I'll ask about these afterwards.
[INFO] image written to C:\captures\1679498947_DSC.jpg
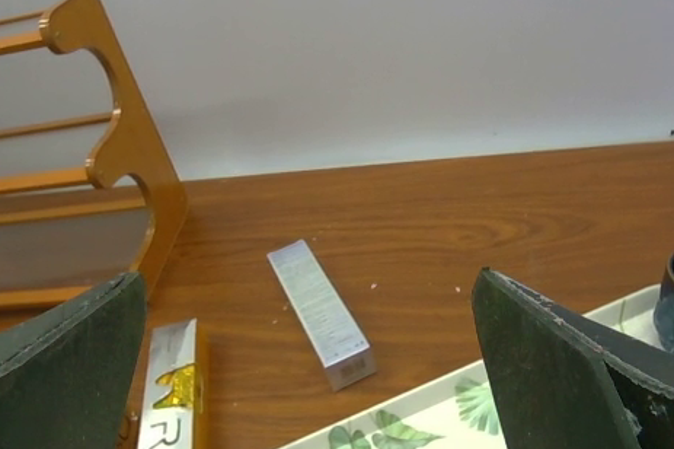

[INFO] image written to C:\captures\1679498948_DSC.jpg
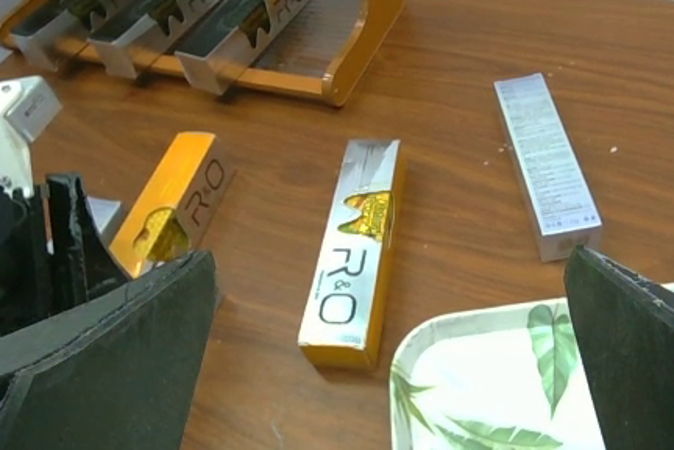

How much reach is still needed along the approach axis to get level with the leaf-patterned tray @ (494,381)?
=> 8.1 cm
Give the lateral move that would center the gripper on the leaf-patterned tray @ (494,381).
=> Right 6.8 cm
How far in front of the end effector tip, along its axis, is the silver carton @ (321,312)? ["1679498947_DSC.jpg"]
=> 18.9 cm
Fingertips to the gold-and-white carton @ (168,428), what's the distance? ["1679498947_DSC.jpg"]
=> 37.6 cm
